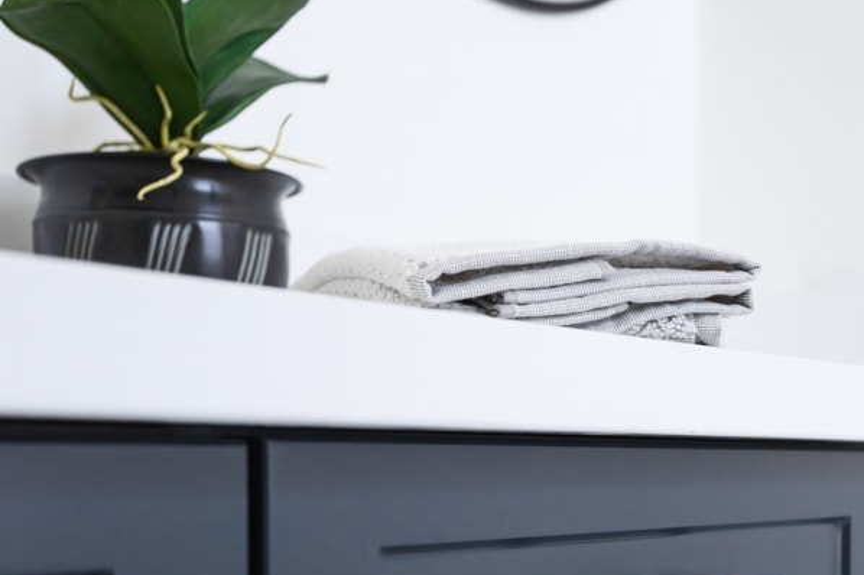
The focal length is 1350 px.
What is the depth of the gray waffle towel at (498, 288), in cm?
80.1
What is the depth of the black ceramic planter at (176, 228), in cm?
74.1
